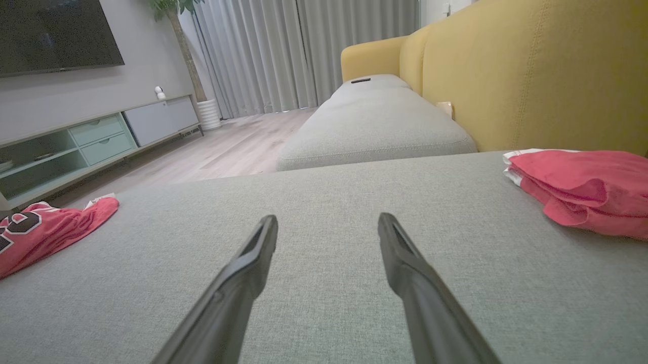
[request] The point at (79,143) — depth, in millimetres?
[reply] 1745
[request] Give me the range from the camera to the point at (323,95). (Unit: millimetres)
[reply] 3716
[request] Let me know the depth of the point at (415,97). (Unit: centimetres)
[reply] 110.7
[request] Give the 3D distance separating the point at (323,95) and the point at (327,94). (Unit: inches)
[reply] 2.4
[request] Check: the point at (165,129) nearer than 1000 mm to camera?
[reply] No
